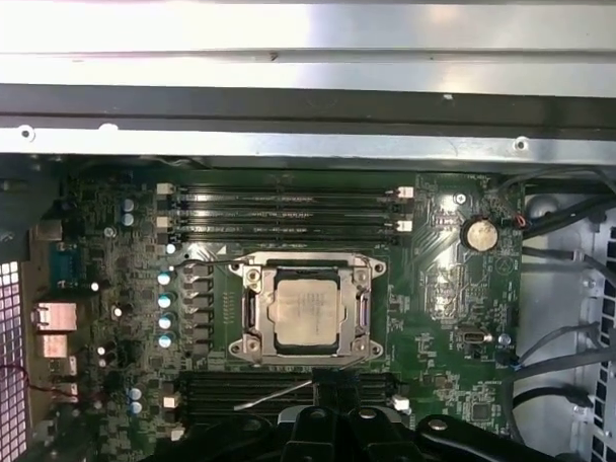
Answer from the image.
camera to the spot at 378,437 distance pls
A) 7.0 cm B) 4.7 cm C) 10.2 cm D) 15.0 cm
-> C)
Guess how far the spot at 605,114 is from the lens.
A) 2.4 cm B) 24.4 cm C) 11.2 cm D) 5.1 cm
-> C)
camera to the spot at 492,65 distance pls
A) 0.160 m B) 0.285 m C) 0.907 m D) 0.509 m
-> B)
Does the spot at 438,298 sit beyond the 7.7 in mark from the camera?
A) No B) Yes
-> B)
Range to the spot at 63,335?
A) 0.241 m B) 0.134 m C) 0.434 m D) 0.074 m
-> A)
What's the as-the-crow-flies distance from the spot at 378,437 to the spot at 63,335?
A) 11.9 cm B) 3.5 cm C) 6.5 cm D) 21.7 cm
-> D)
